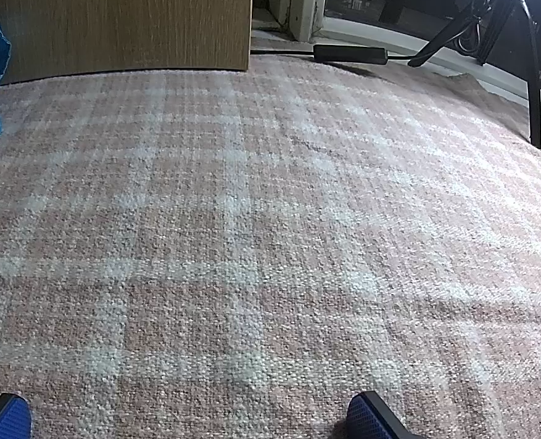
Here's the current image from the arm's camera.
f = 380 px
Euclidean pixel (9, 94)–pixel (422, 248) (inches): 13
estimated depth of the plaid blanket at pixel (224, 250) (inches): 7
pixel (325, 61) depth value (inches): 14
